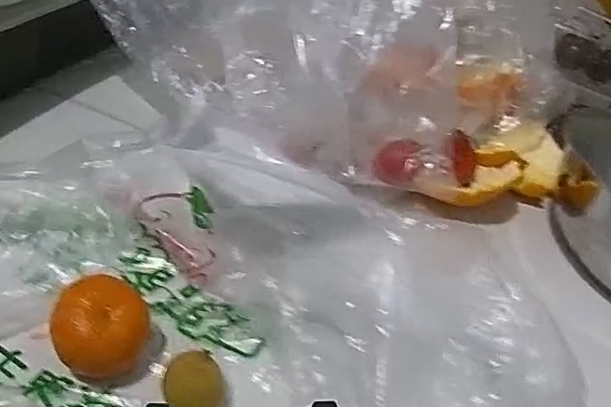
Swinging the camera left or right: which one points it more at the orange at (100, 317)?
Answer:
left
Would the orange at (100, 317) be on the left or right hand side of a person facing the camera head-on?
Answer:
right
